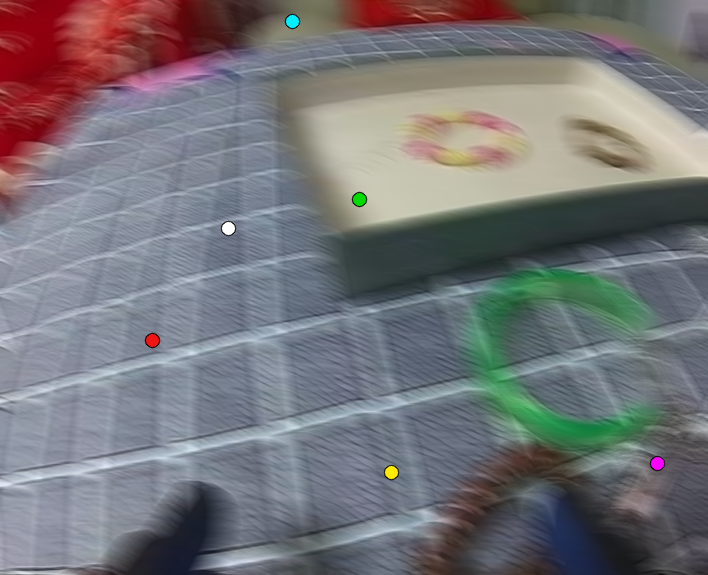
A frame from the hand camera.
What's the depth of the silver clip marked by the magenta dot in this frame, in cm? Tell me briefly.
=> Roughly 11.9 cm.
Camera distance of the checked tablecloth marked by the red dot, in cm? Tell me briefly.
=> Depth: 18.5 cm.
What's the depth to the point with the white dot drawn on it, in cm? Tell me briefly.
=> It's roughly 23.6 cm from the lens.
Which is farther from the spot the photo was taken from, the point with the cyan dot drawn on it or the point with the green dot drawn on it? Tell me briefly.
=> The point with the cyan dot drawn on it is the farther one.
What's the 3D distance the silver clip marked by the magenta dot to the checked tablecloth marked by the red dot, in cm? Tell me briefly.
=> About 20.3 cm, straight-line.
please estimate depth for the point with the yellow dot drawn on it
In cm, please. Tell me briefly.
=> Somewhere near 13.5 cm.
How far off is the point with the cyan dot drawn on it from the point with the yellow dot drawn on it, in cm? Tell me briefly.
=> ~91.0 cm
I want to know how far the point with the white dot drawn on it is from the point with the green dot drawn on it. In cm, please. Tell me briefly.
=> approx 7.0 cm
